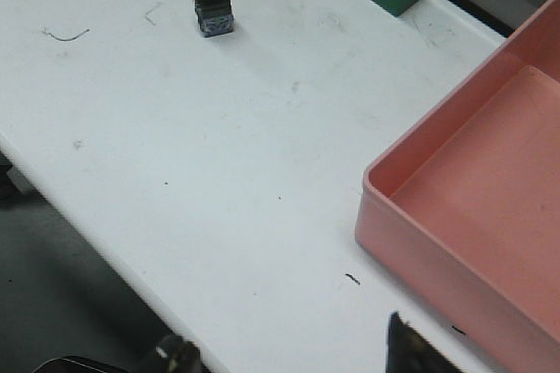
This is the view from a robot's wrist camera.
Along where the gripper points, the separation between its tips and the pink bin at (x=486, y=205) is 14in.
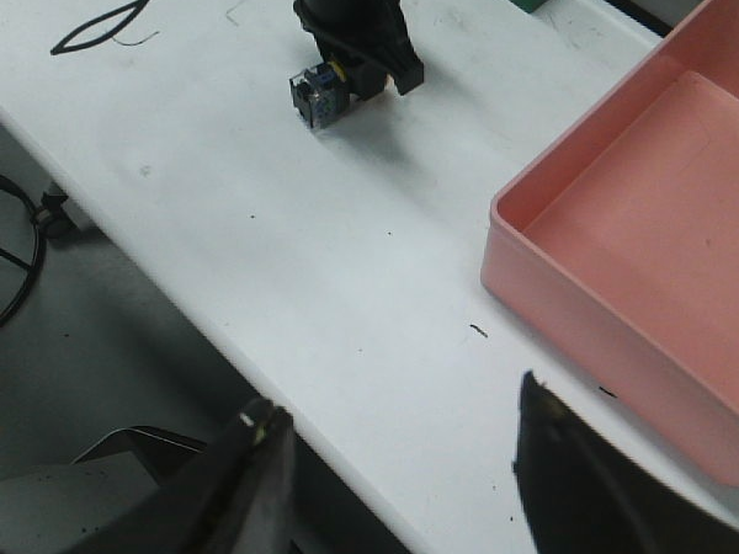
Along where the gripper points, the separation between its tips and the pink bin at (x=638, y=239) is 14in.
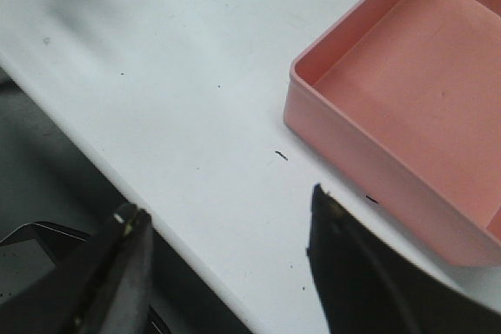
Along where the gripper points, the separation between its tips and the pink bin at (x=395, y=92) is 14in.
